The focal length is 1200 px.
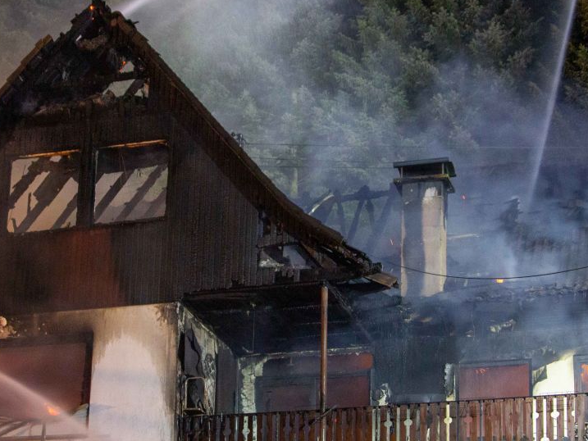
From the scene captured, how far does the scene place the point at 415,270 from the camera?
24000mm

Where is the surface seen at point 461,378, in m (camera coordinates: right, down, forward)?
(3.19, 3.01, 22.89)

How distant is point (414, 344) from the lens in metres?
23.3

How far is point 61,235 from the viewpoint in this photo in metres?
22.6

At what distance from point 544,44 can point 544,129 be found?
17.1 ft

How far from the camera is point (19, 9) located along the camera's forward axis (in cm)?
5297

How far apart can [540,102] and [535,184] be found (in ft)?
51.0

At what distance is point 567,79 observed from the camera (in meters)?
43.0

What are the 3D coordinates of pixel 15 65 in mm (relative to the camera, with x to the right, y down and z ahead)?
(-11627, -6502, 49765)

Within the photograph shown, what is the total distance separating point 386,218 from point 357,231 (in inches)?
51.6

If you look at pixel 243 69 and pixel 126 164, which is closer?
pixel 126 164

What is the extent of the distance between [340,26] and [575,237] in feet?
91.0

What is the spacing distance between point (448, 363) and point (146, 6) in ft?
112

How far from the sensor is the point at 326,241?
20666 millimetres

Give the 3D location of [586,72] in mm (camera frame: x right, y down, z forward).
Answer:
(9823, -4968, 40538)

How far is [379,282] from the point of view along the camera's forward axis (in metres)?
20.6

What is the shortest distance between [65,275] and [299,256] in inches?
177

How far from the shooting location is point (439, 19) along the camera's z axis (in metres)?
46.1

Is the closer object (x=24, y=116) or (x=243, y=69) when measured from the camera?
(x=24, y=116)

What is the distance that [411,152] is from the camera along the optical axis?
135 ft

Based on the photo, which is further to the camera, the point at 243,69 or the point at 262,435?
the point at 243,69
